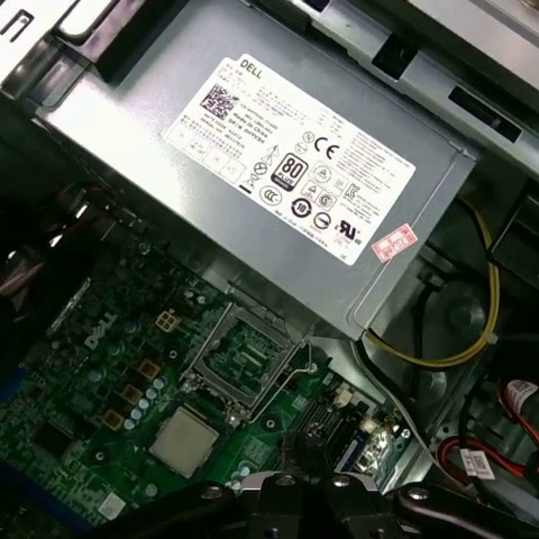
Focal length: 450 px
0.9 inches wide hole, the small silvery square cpu pass or not

no

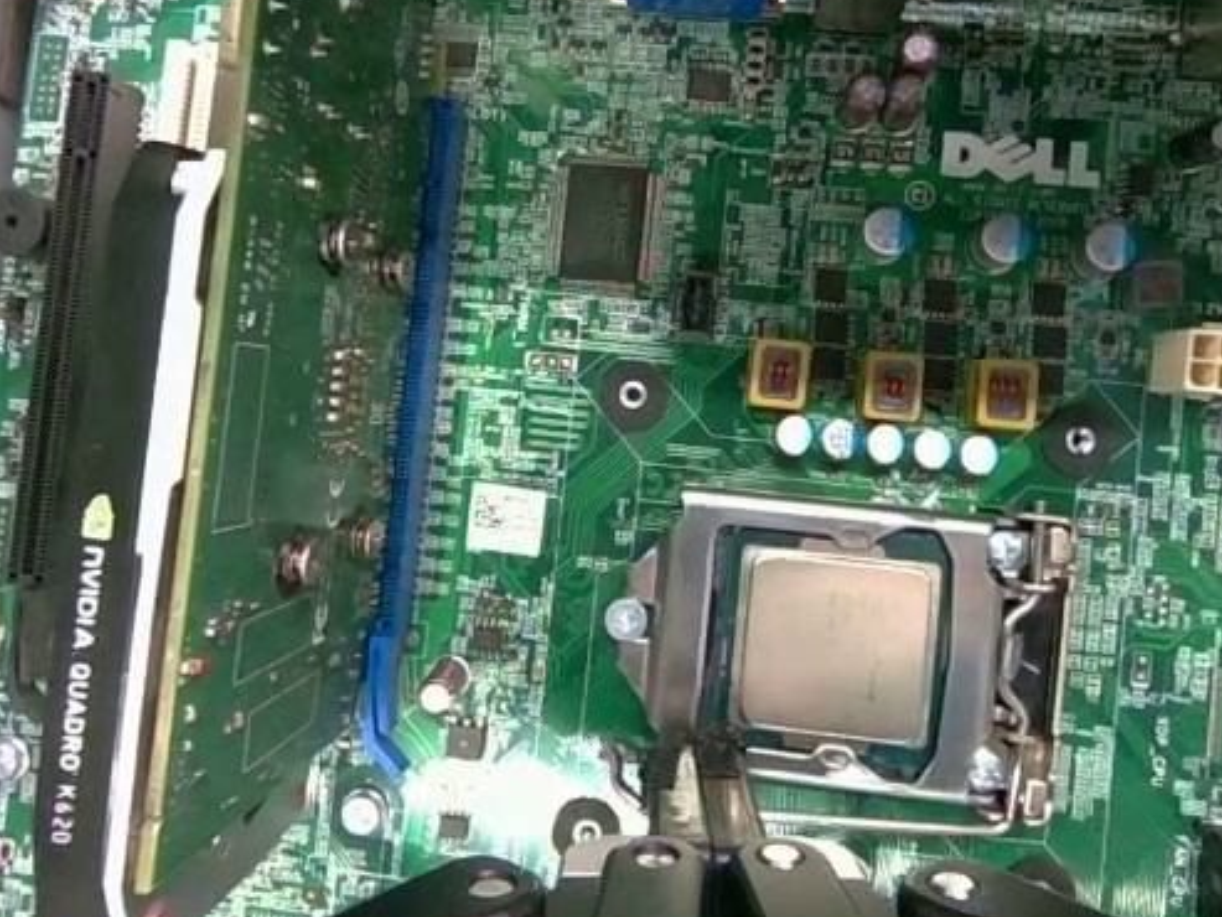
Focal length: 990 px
2 inches wide hole, the cpu pass or not

yes

